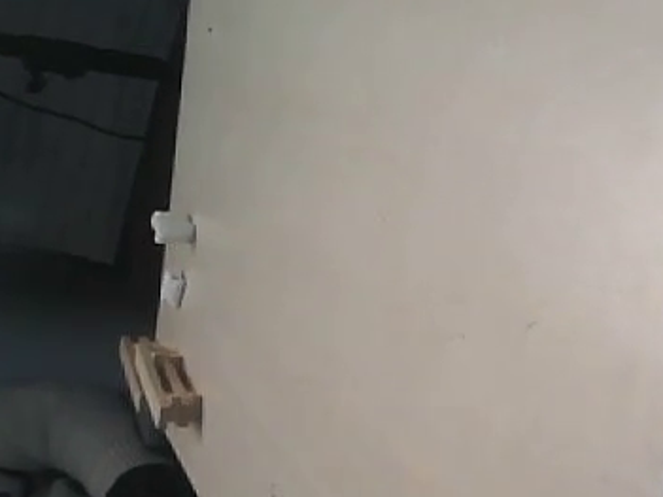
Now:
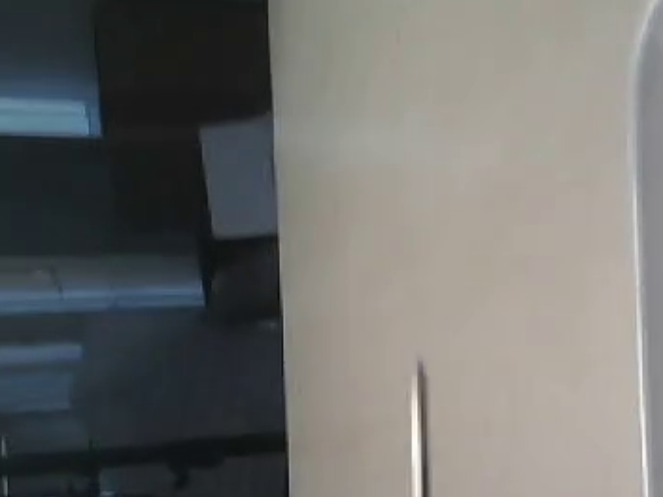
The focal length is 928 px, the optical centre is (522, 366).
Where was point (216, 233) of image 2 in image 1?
out of view
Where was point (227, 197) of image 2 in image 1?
out of view
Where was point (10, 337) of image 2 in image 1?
out of view
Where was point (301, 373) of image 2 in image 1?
[213, 3]
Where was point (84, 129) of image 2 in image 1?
out of view
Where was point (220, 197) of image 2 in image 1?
out of view
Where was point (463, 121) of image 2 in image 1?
out of view
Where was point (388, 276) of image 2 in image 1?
out of view
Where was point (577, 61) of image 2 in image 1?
out of view
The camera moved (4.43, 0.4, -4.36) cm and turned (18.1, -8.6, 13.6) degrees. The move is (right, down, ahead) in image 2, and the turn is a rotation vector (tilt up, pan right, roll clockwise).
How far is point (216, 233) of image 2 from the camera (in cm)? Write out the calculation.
Match in image 1: out of view, so can't triangulate
Estimated depth: about 158.8 cm
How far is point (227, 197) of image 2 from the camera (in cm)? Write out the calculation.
Match in image 1: out of view, so can't triangulate
Estimated depth: about 158.8 cm
